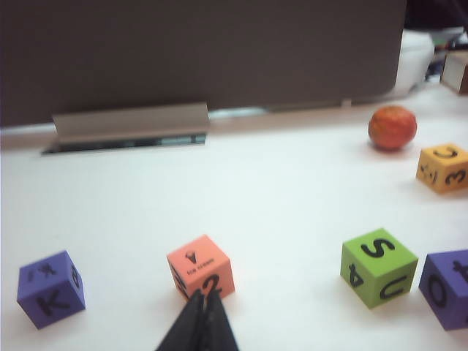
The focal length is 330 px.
Flicking between left and right images of a stereo camera here, which would appear to jump less: the orange ball or the orange-red block at <199, 265>?
the orange ball
Compared with panning left, does panning the camera right carry more or less chance of the orange ball blocking the middle of the view?
more
Would moving the gripper rightward in the image take it from the purple block at <51, 294> toward the orange ball?
yes
When the yellow block at <442, 166> and the purple block at <51, 294> are slid together sideways, which edge of the purple block at <51, 294> makes contact, left or right?
right
The yellow block at <442, 166> lands on which side, left or right, if the image is flipped side-to-side?
left
To make 'the orange ball is ___ the camera than the green block at <377, 266>' true, which would you put in the blank, farther from or closer to?
farther from
